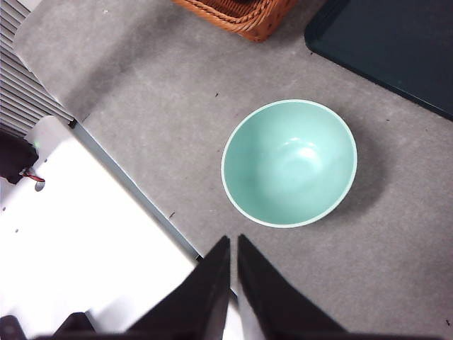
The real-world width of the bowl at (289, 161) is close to 0.123 m.
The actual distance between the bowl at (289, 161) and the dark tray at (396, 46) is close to 0.162 m.
